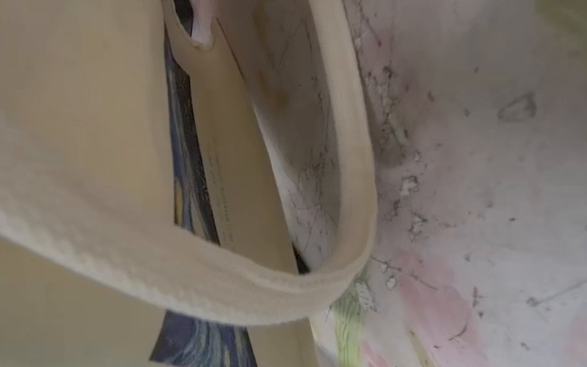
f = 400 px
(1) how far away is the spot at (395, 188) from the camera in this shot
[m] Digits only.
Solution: 0.208
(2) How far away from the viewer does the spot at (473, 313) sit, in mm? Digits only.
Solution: 189
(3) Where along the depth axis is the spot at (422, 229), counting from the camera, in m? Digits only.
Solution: 0.200
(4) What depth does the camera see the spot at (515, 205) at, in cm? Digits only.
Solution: 14.6
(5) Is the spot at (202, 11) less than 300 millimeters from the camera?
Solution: No.
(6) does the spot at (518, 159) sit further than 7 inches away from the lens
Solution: No.
